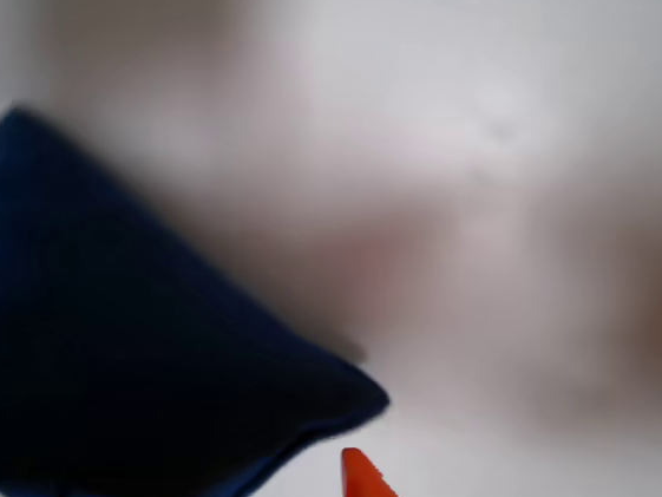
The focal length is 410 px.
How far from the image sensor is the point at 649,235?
0.100m

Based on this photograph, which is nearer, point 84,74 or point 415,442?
point 84,74

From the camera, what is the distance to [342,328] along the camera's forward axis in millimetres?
110

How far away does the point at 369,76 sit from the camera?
8.6cm

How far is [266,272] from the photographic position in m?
0.103

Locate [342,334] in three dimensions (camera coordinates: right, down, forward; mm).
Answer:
(3, 23, 111)

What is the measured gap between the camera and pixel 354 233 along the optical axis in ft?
0.327

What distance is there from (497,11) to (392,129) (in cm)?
2.9

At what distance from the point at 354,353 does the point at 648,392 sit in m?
0.084

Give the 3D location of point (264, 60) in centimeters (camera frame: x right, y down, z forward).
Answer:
(-1.4, -3.9, 8.5)

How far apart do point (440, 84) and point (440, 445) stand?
0.338 ft

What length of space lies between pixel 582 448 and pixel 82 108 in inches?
6.47

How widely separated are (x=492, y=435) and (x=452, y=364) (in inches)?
1.18

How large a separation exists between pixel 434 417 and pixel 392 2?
0.108 metres

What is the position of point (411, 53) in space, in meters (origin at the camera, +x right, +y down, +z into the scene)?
(0.016, -0.039, 0.085)

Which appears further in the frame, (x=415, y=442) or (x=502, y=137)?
(x=415, y=442)

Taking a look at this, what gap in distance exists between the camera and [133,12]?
0.266 ft

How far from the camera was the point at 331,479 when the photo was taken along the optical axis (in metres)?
0.133

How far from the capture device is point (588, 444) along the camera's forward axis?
0.126 meters

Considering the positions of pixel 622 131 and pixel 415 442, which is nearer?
pixel 622 131

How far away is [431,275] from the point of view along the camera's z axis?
104mm
